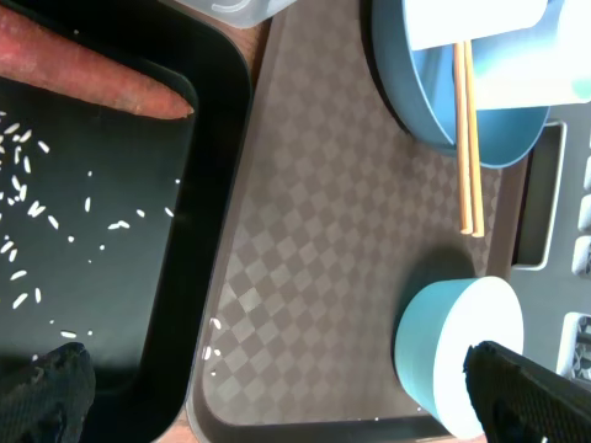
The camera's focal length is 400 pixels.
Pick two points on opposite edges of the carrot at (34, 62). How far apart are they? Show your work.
Physical span ≈ 2.2 cm
Edge pixels: (28, 83), (44, 29)
Apparent span = √((44 - 28)² + (83 - 29)²) = 56 px
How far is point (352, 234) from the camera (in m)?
0.28
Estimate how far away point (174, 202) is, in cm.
20.5
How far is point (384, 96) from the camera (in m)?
0.29
